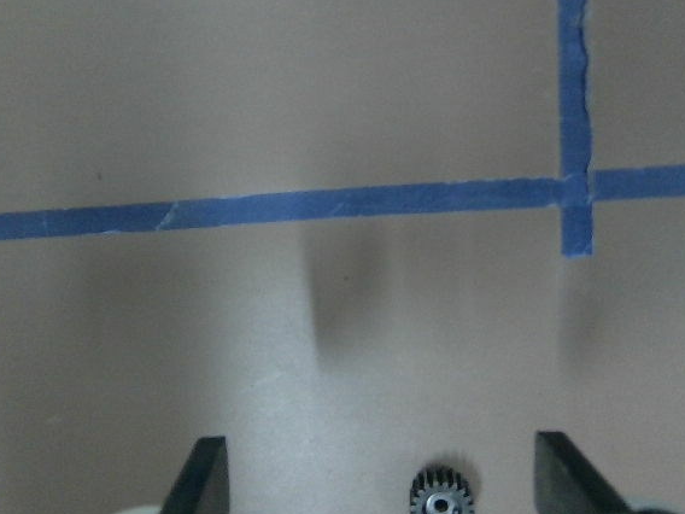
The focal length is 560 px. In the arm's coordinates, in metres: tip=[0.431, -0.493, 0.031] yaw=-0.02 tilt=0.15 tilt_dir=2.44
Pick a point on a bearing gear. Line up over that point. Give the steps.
Bearing gear: at (443, 512)
Spot straight below the gripper: (383, 410)
Error right in the picture ≈ 0.021 m
Error up in the picture ≈ -0.036 m
Picture right, in the arm's axes = (cos(yaw), sin(yaw)) = (cos(-0.02), sin(-0.02)) = (1.000, -0.020)
Picture up, in the arm's axes = (-sin(yaw), cos(yaw)) = (0.020, 1.000)
Move = error right × picture right + error up × picture up = 0.021 × (1.000, -0.020) + (-0.036) × (0.020, 1.000) = (0.020, -0.036) m
New position = tip + move = (0.431, -0.493) + (0.020, -0.036) = (0.451, -0.529) m
Length of the move = √(0.020² + (-0.036)²) = 0.041 m
Lined up before moving (within 0.02 m)? 0.041 ≥ 0.02, so no
